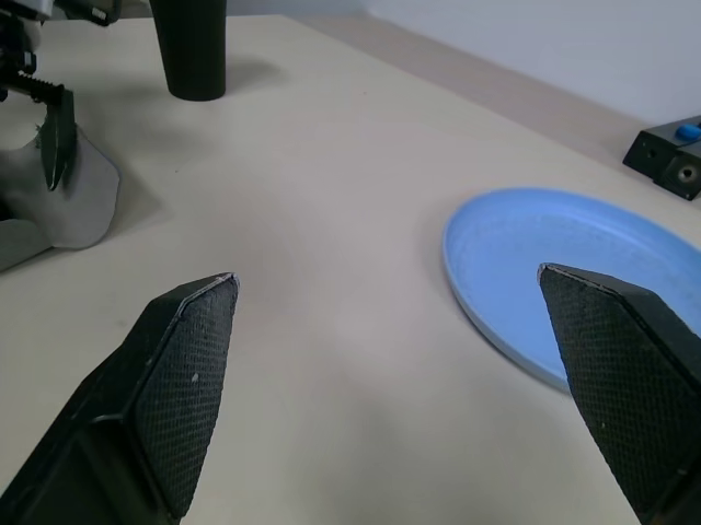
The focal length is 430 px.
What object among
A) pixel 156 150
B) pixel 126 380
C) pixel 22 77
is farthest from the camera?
pixel 156 150

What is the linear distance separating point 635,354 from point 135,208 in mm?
318

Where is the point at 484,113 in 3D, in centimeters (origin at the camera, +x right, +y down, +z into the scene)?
(17.6, -18.8, 54.8)

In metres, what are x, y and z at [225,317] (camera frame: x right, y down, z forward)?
(-0.026, 0.012, 0.094)

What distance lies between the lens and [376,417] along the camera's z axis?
0.211m

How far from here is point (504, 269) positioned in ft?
0.984

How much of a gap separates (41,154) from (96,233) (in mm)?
80

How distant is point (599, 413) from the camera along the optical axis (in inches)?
3.06

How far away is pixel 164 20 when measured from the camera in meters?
0.397

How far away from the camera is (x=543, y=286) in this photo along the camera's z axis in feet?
0.336

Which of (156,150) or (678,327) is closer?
(678,327)

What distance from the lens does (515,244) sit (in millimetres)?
323

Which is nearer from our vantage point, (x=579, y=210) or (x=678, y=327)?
(x=678, y=327)

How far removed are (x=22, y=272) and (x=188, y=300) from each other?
0.785 ft

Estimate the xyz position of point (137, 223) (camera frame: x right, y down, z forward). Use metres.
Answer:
(-0.145, -0.026, 0.299)

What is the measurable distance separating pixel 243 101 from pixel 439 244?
0.963 feet

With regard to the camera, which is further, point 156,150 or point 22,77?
point 156,150

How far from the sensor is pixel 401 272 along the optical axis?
29.2 cm

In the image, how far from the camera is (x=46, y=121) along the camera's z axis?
0.303 metres

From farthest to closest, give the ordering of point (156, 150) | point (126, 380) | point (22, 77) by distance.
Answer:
point (156, 150) → point (22, 77) → point (126, 380)

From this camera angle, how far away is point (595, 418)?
79mm

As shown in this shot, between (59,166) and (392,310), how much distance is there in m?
0.246

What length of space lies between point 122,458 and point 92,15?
338mm
